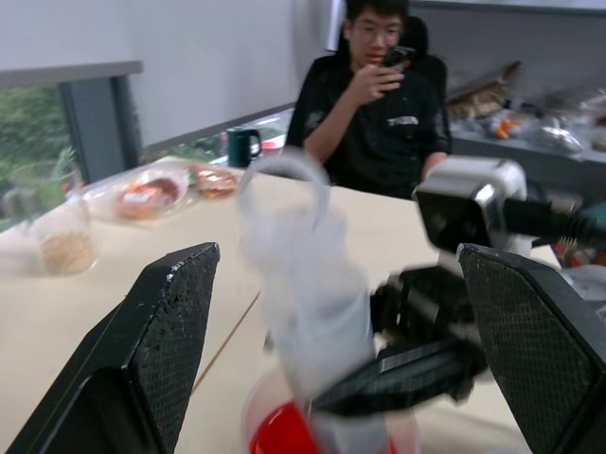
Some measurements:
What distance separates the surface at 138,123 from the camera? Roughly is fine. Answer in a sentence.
The surface at 138,123 sits about 975 millimeters away.
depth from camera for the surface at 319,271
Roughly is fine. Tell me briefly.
134 millimeters or so.
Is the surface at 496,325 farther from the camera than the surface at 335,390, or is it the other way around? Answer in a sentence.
That would be the surface at 335,390.
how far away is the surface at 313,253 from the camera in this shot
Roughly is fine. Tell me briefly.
Somewhere near 133 millimeters.
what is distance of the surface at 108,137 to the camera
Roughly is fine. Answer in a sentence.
It's 972 millimeters away.
